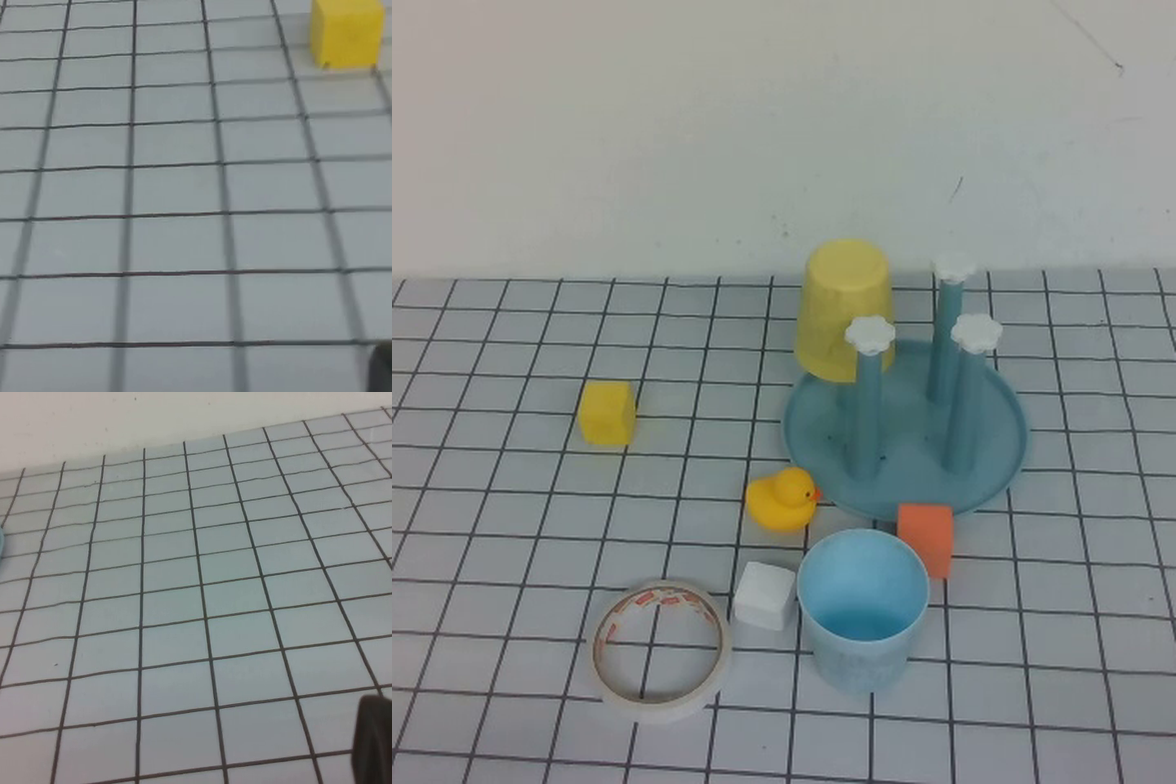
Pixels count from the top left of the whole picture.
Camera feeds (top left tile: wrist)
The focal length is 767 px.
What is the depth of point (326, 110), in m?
0.433
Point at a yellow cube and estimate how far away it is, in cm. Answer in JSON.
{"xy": [346, 25], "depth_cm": 44.9}
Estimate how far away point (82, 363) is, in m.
0.305
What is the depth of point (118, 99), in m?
0.454
